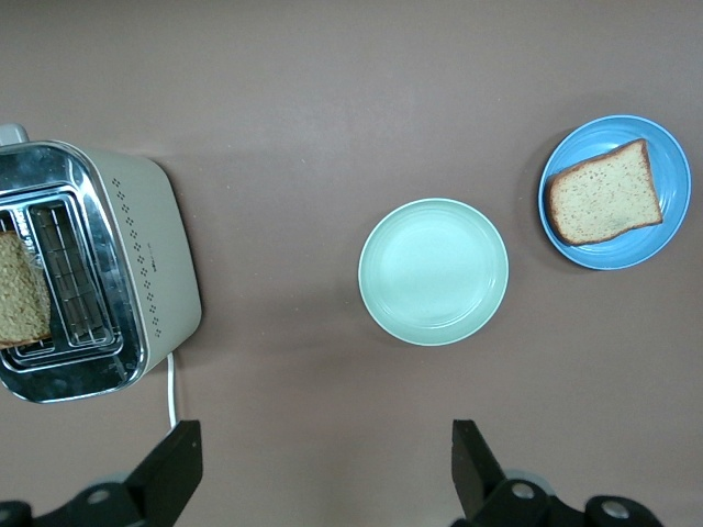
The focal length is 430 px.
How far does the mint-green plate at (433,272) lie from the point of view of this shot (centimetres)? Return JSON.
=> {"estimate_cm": 58.3}
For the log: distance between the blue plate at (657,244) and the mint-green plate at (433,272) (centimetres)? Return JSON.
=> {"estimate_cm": 30.3}
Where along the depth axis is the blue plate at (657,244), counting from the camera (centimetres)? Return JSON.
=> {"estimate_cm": 56.8}
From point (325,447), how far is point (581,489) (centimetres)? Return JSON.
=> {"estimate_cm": 39.8}
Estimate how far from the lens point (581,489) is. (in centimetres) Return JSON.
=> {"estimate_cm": 64.7}
